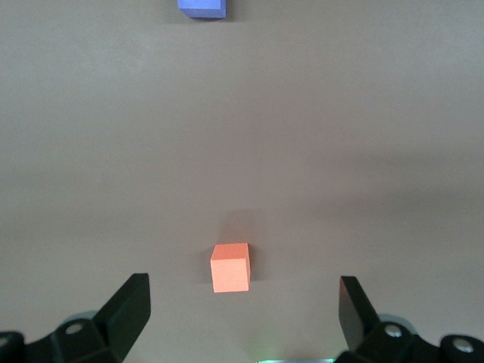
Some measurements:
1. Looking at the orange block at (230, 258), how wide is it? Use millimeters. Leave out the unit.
65
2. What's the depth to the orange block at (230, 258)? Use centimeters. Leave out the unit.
54.8
